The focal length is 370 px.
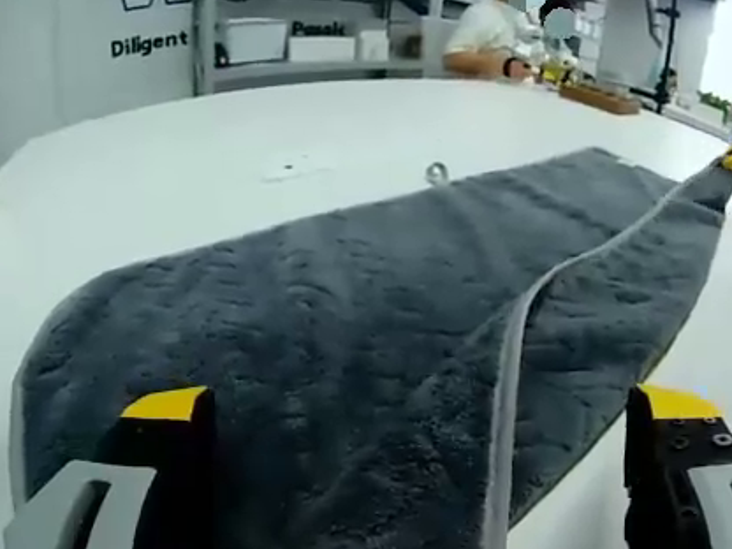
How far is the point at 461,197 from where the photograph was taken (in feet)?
1.018

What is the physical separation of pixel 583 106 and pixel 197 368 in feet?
4.162

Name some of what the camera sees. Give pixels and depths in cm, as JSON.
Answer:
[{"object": "white table", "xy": [201, 152], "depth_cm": 41.1}]

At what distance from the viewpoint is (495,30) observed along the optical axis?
3.793 feet

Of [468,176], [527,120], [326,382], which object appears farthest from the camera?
[527,120]

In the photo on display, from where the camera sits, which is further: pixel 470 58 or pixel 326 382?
pixel 470 58

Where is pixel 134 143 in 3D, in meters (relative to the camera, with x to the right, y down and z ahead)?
(-0.349, -0.177, 0.450)

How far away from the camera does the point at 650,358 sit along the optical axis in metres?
0.156

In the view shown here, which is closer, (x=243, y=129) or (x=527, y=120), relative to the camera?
(x=243, y=129)

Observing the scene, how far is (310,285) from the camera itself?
20.9 centimetres

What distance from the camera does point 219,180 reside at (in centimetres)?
34.0

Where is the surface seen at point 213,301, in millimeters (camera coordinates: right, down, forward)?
(-84, 16, 193)

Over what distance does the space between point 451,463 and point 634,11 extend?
5.908 meters

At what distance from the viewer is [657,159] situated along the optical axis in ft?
1.723

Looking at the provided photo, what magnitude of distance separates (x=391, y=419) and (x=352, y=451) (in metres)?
0.021

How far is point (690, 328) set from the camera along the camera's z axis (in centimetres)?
17.7

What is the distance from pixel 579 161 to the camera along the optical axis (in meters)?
0.432

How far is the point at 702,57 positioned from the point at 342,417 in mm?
5962
